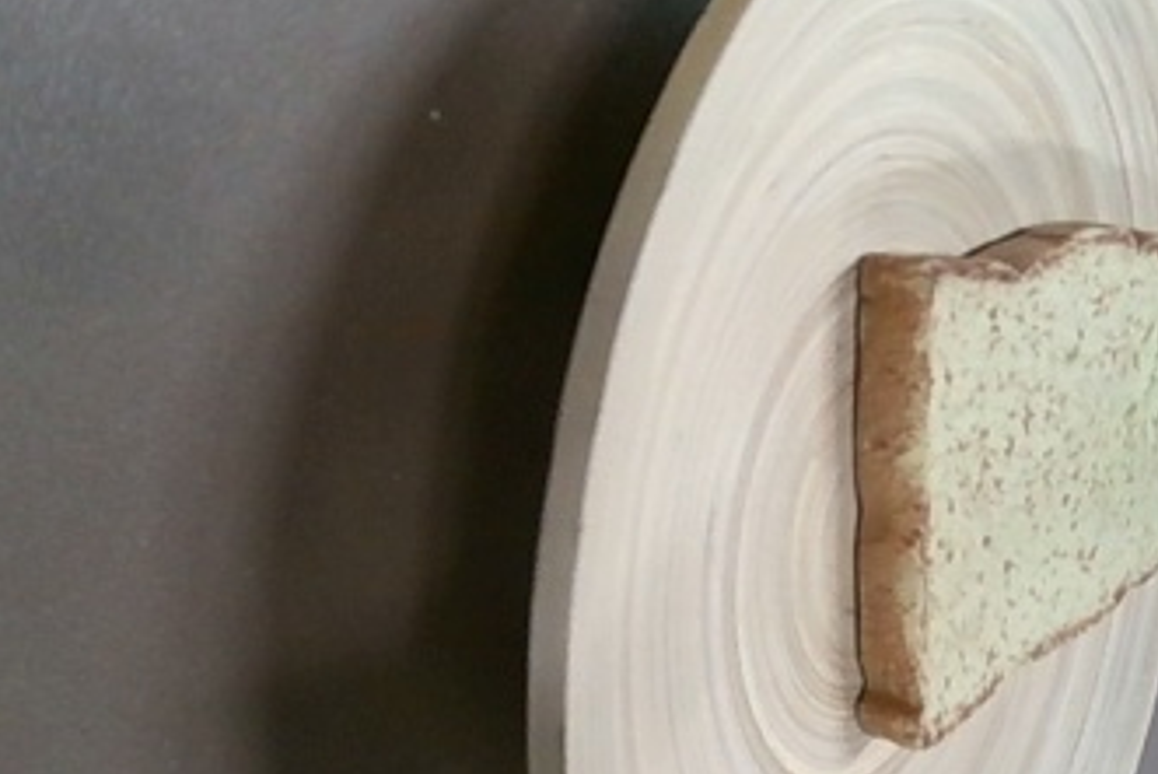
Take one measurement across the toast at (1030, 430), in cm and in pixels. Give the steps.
True size ≈ 11.0 cm
Edges: (1030, 229), (1030, 660)
Apparent size = 660 - 229 = 431 px
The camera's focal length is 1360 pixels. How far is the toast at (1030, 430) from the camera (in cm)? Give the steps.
Distance from the camera = focal length · true size / apparent size = 1360 · 11.0 / 431 = 34.7 cm
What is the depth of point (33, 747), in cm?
17.7
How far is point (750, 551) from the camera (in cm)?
28.3
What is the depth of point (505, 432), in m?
0.240
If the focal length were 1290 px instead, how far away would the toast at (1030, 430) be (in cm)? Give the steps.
Distance from the camera = focal length · true size / apparent size = 1290 · 11.0 / 431 = 32.9 cm
